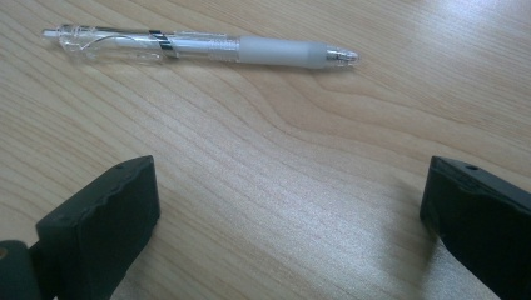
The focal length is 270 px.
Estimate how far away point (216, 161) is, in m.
0.107
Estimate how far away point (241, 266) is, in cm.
9.0
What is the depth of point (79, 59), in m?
0.131
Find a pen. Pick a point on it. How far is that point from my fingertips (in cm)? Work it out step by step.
Where the fingertips would meet: at (286, 165), depth: about 11.2 cm
Pen: at (201, 48), depth: about 12.3 cm
Ahead = object depth - fingertip depth = 12.3 - 11.2 = 1.1 cm
Right of the fingertips: about -3.8 cm
Down from the fingertips: about -5.3 cm
Distance = sqrt(ahead^2 + right^2 + down^2) = sqrt(1.1^2 + (-3.8)^2 + (-5.3)^2) = 6.6 cm
